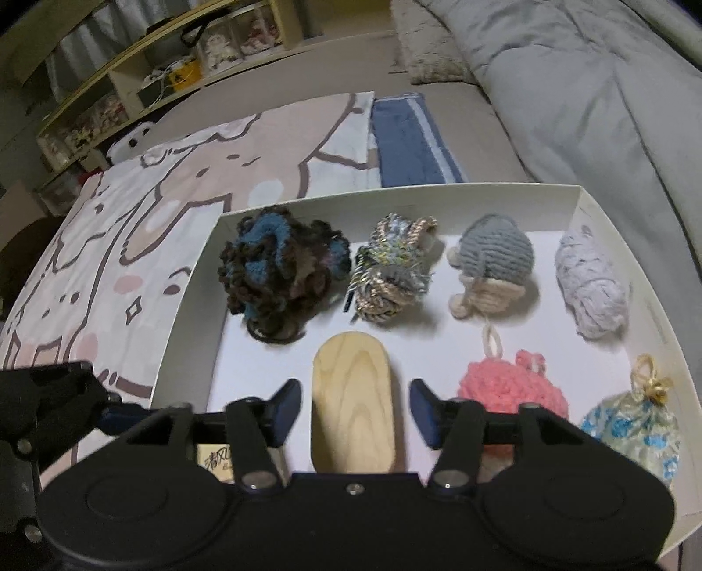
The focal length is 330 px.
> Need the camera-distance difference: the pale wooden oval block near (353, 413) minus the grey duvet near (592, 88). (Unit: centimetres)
-5.4
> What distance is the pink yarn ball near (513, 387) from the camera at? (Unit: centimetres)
13.7
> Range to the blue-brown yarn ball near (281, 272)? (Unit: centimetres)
20.0
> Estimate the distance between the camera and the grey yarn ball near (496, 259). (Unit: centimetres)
18.4
